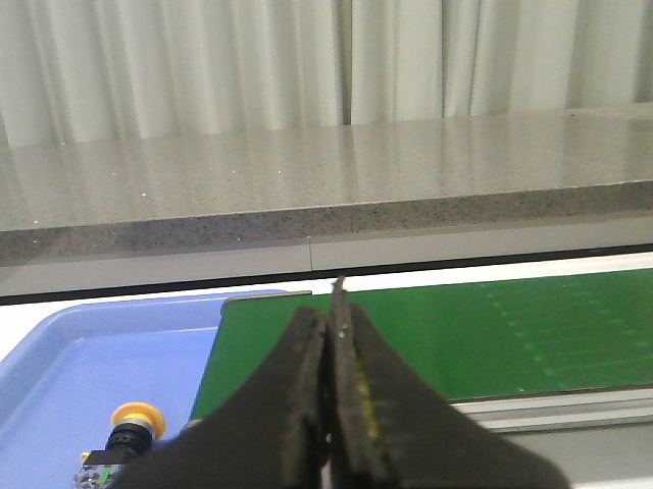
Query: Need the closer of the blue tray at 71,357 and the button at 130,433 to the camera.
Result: The button is nearer.
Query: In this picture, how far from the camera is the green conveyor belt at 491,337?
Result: Close to 14.3 in.
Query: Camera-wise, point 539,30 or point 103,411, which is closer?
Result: Point 103,411 is closest.
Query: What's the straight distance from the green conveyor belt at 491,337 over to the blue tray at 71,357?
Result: The distance is about 15.7 in.
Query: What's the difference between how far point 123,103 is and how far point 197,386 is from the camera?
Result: Around 30.6 in deeper.
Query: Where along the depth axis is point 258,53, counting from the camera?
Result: 47.1 in, roughly.
